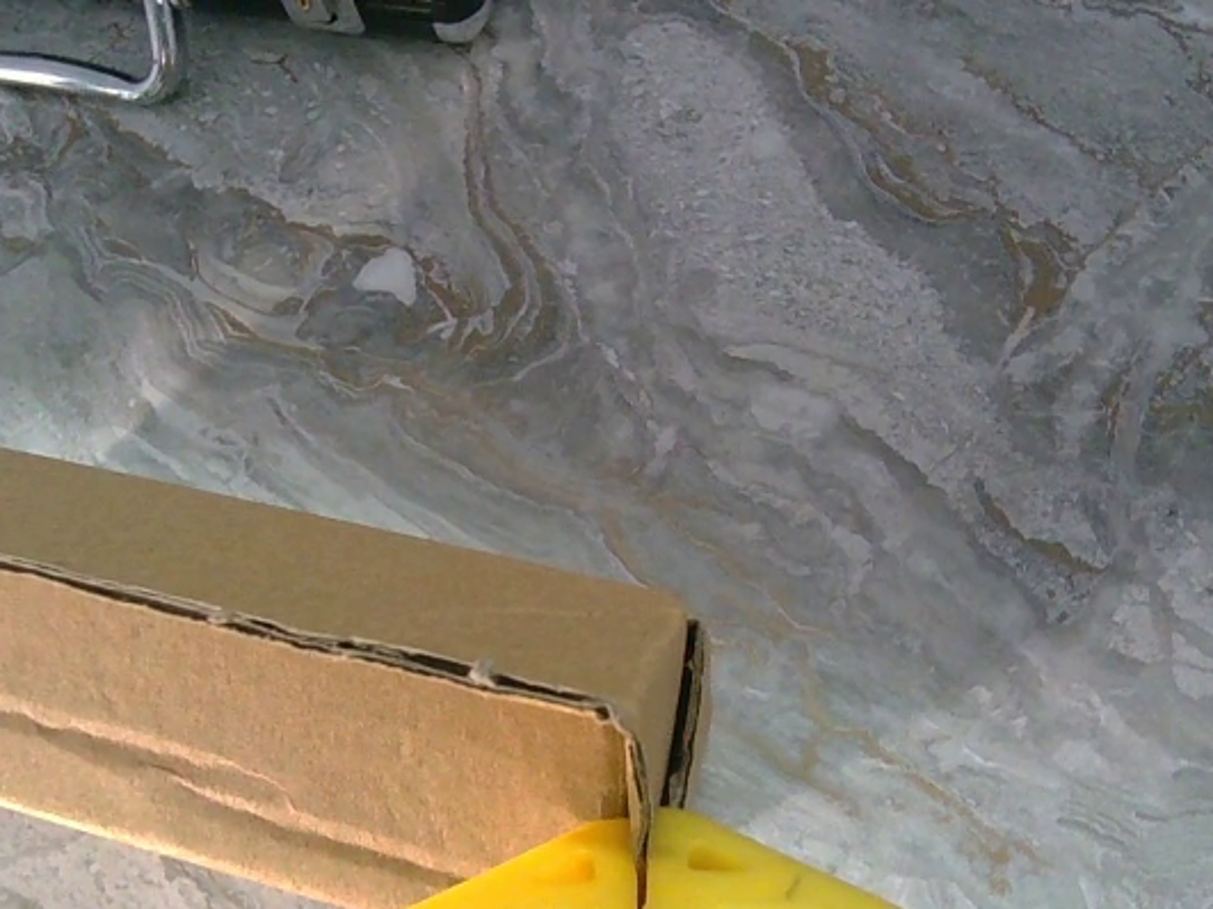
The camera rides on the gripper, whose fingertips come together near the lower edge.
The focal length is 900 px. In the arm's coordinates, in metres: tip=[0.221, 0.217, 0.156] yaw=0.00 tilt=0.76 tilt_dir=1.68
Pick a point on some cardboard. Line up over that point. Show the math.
Cardboard: pixel (332, 711)
Spot straight below the gripper: (699, 841)
Gap right in the picture ~ -0.032 m
Gap up in the picture ~ 0.017 m
Picture right, in the arm's axes = (cos(yaw), sin(yaw)) = (cos(0.00), sin(0.00)) = (1.000, 0.000)
Picture up, in the arm's axes = (-sin(yaw), cos(yaw)) = (0.000, 1.000)
Move = gap right * picture right + gap up * picture up = -0.032 * (1.000, 0.000) + 0.017 * (0.000, 1.000) = (-0.032, 0.017) m
Target = tip + move = (0.221, 0.217) + (-0.032, 0.017) = (0.189, 0.234) m
Length of the move = sqrt((-0.032)**2 + 0.017**2) = 0.036 m
Lined up before moving (within 0.02 m)? 0.036 >= 0.02, so no
